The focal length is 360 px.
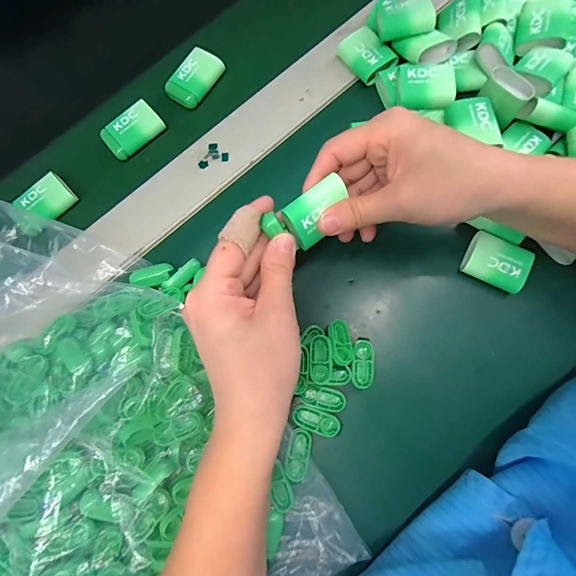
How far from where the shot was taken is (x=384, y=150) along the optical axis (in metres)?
0.211

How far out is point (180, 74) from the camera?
12.64 inches

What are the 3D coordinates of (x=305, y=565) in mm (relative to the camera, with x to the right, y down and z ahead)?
(12, 187, 242)

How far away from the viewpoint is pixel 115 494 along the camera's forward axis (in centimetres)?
22.8

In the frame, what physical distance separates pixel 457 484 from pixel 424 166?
7.93 inches

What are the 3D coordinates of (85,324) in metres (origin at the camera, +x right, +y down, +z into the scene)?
(-0.154, 0.028, 0.273)

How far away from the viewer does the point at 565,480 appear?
20.9 cm

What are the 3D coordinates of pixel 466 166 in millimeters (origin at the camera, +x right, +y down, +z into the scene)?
(95, -65, 191)

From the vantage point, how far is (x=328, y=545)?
238 mm

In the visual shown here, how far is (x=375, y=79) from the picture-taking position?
31.2 centimetres

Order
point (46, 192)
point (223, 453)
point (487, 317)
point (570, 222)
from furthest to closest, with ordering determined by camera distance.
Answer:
point (46, 192) → point (487, 317) → point (570, 222) → point (223, 453)

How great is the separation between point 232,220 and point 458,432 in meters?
0.221

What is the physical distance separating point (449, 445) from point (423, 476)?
0.029 m

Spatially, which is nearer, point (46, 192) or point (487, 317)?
point (487, 317)

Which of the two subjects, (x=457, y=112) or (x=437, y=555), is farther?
(x=457, y=112)

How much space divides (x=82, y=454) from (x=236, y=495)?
11.4 centimetres

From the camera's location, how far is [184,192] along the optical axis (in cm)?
30.4

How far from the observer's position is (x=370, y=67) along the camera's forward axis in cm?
30.4

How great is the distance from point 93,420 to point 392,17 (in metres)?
0.379

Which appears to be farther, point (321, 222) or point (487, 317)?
point (487, 317)

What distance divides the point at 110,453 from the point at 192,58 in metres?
0.327

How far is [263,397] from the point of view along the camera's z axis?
7.29 inches

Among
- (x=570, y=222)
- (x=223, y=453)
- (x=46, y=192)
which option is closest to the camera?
(x=223, y=453)
